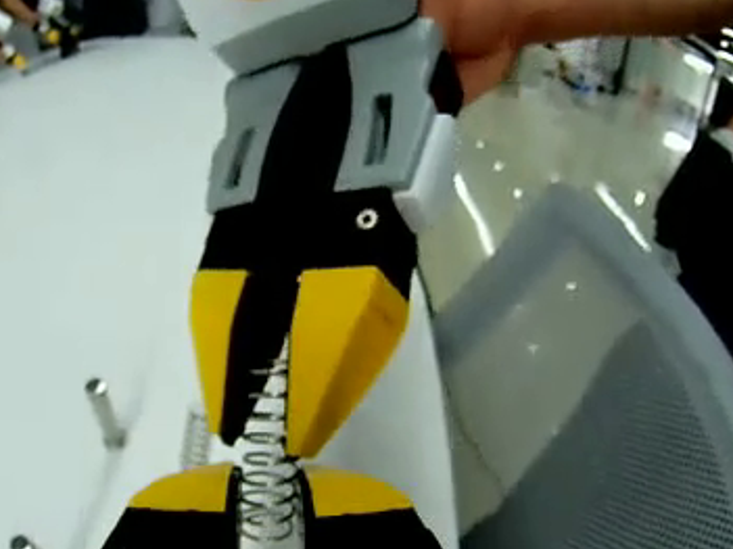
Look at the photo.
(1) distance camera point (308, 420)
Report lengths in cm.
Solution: about 9.8 centimeters
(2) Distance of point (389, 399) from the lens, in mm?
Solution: about 313 millimeters
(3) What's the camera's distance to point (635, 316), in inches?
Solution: about 10.1 inches
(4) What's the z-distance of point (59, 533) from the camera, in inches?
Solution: about 6.8 inches
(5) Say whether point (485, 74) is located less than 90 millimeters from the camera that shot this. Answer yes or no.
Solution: no
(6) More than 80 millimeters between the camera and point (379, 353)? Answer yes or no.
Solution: yes
